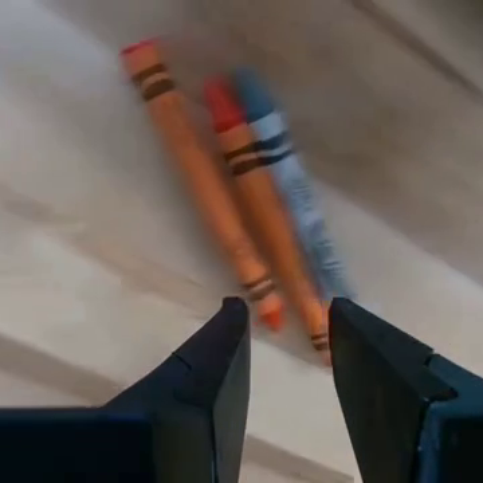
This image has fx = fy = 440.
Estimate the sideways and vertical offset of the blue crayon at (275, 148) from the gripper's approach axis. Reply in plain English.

Aligning the claw with the blue crayon at (275, 148) in the tool frame takes 5 mm left and 39 mm up.

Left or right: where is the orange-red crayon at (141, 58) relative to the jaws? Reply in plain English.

The orange-red crayon at (141, 58) lies to the gripper's left.

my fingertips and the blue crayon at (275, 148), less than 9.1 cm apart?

yes

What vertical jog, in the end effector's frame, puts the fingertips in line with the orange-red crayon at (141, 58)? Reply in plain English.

The up/down move of the end effector in its own frame that lines it up with the orange-red crayon at (141, 58) is 60 mm up.

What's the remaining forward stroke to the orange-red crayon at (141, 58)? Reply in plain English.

The fingertips would come level with the orange-red crayon at (141, 58) after a forward move of 17 mm.

